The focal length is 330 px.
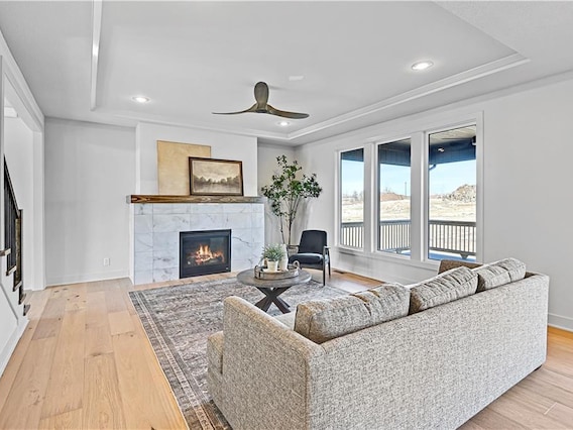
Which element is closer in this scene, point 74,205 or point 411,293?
point 411,293

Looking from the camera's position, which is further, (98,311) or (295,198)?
(295,198)

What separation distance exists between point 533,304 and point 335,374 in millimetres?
1796

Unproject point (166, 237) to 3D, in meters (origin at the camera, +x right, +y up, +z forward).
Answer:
(-1.88, -0.36, 5.13)

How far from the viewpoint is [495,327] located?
6.43 feet

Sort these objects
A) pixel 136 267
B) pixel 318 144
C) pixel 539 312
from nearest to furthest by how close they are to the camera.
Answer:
pixel 539 312 < pixel 136 267 < pixel 318 144

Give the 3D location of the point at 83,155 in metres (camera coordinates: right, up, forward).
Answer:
(-3.12, 0.91, 5.00)

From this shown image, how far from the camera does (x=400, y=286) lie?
1.70 meters

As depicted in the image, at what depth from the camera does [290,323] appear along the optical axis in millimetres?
1851

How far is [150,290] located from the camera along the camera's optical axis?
4586mm

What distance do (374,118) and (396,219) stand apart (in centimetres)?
157

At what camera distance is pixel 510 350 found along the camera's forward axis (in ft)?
6.86

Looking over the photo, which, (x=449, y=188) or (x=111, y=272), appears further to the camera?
(x=111, y=272)

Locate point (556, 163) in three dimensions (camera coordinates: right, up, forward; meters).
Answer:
(2.66, 0.51, 3.27)

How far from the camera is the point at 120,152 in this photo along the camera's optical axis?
530 centimetres

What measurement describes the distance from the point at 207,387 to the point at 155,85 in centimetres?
318

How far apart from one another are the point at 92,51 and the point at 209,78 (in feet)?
3.72

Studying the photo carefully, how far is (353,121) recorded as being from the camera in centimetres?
501

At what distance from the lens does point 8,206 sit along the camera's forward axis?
10.0ft

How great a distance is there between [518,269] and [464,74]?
211 centimetres

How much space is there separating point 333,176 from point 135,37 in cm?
410

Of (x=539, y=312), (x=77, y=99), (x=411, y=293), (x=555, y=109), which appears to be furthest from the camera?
(x=77, y=99)

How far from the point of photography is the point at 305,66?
322cm
